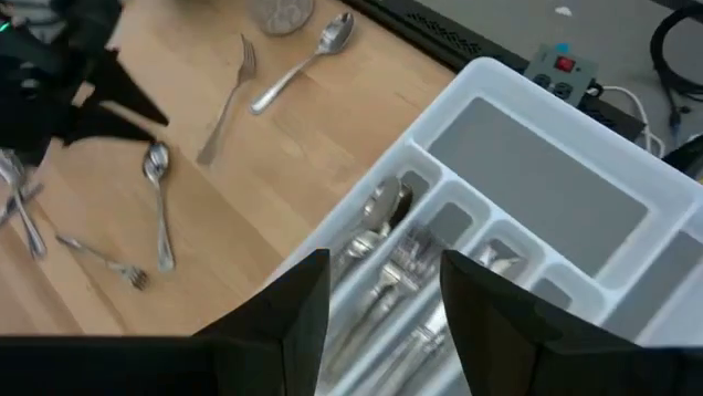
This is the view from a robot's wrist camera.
distance from camera to the spot at x=567, y=193 (centimeters):
37.2
distance from camera to the tray @ x=541, y=165 (centimeters):
38.4
nearer item, the spot at x=112, y=66 vs the spot at x=128, y=217:
spot at x=112, y=66
the thin fork @ x=228, y=97 distance from viewpoint (centimeters):
49.2
the spot at x=38, y=325 vs the spot at x=662, y=102 nearer camera:
spot at x=38, y=325
camera range to the spot at x=614, y=86 (centimeters):
125.5
d(the tray @ x=541, y=165, the thin fork @ x=228, y=97) (centimeters):
40.3
distance camera to the spot at x=353, y=239 (centimeters):
38.2
